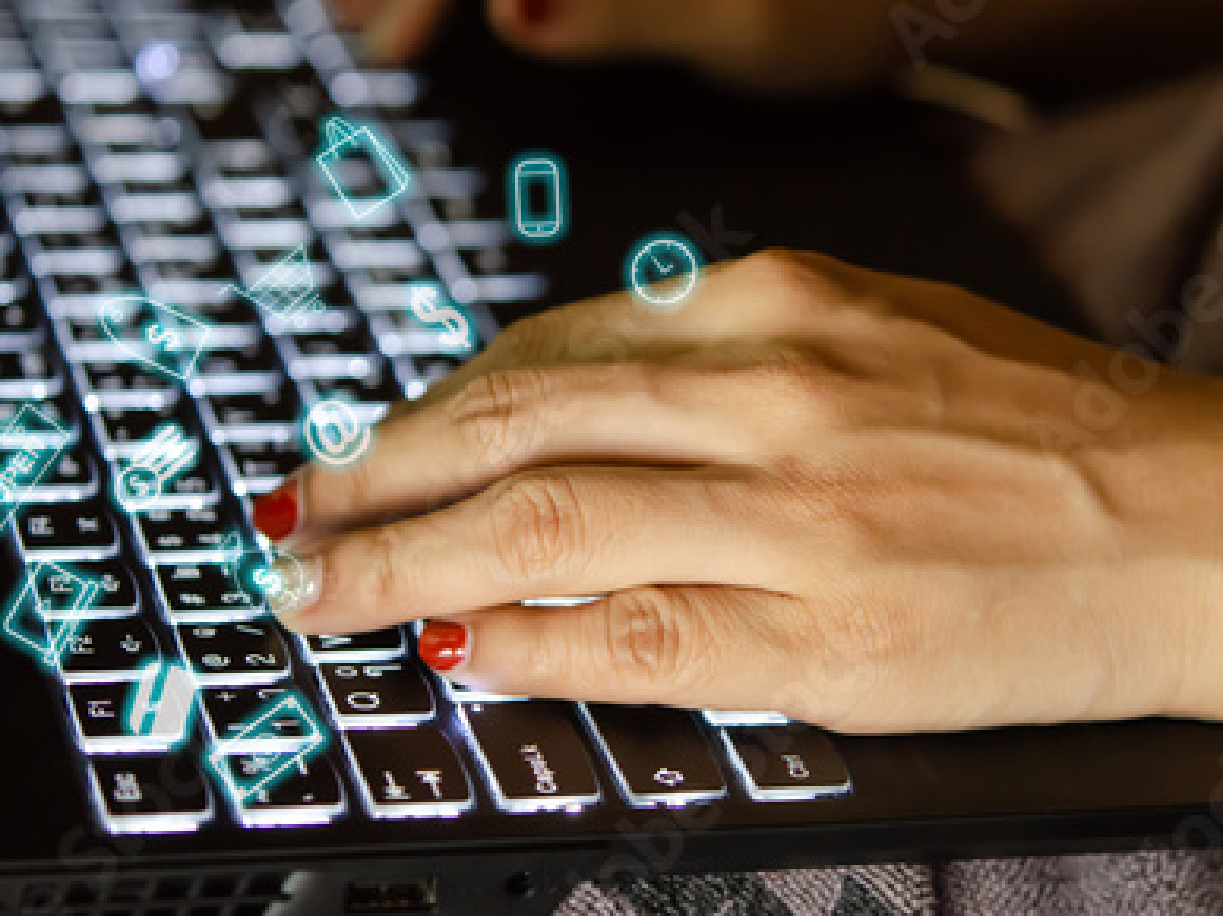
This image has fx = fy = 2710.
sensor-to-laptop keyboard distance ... 56.0 cm
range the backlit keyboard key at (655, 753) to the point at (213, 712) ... 7.0 cm
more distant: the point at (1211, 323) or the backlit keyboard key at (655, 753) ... the point at (1211, 323)
